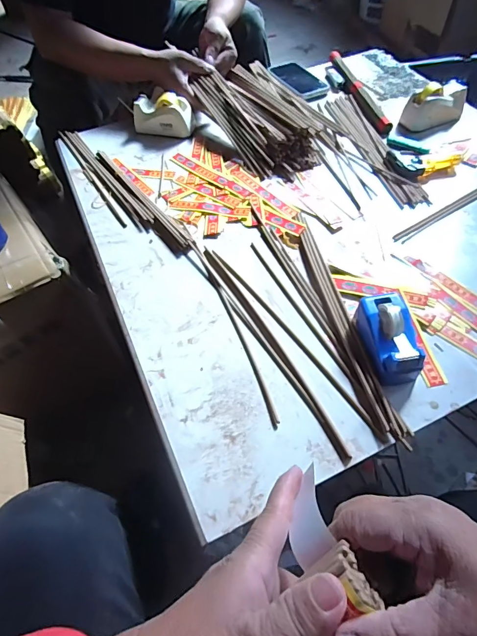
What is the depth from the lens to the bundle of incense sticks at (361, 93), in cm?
82.9
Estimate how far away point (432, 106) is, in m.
0.719
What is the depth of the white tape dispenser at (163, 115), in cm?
77.2
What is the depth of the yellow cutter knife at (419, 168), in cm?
67.8
